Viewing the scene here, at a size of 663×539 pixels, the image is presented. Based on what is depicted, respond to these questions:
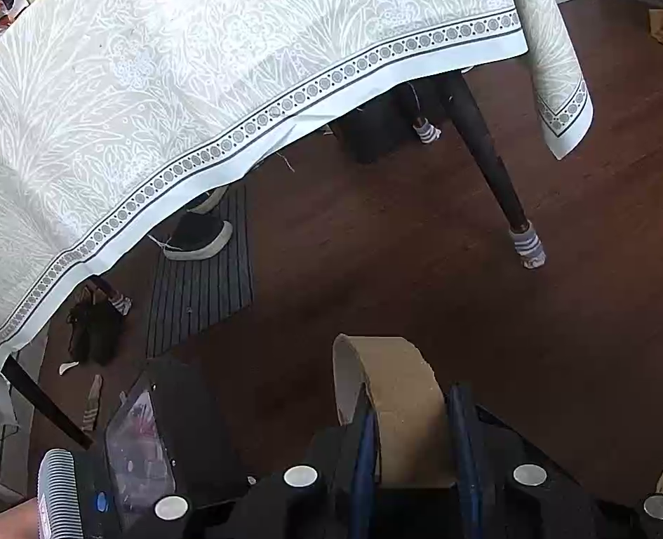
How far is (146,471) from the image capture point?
0.147 meters

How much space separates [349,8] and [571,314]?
0.564 m

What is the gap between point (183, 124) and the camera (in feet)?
1.253

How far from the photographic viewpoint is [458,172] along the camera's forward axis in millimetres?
979

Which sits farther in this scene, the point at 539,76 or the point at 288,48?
the point at 539,76

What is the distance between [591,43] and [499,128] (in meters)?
0.636

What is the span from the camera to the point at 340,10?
0.350 meters

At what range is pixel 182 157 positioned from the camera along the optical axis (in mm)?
412

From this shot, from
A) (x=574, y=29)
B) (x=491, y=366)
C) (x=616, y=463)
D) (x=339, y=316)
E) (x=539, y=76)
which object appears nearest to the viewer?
(x=539, y=76)

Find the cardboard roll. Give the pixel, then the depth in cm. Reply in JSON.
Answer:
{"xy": [394, 406], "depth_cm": 10.5}

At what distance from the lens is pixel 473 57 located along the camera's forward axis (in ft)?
1.216

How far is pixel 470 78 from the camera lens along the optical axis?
1.281 m

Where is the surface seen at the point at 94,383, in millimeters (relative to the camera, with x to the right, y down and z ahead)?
(-722, 323, 1115)

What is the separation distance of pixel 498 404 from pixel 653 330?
0.914 feet

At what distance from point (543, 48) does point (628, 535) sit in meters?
0.456

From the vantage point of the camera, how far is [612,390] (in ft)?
1.677

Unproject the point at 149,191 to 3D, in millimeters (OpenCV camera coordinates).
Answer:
(-200, -82, 432)

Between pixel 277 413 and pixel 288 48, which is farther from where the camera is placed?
pixel 277 413
